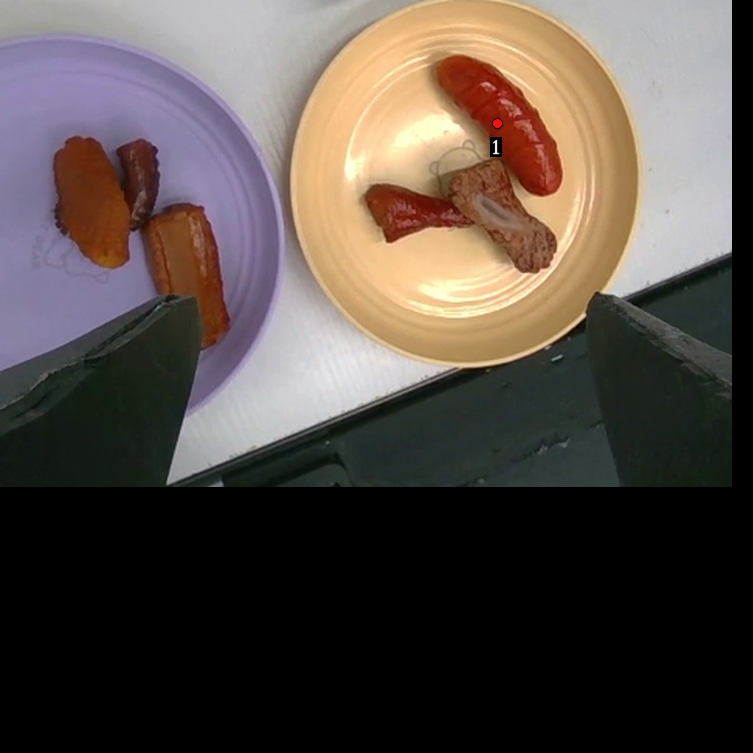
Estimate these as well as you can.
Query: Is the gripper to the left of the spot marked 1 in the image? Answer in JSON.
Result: {"result": true}
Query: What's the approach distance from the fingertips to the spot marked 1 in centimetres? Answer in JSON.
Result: {"result_cm": 19.4}
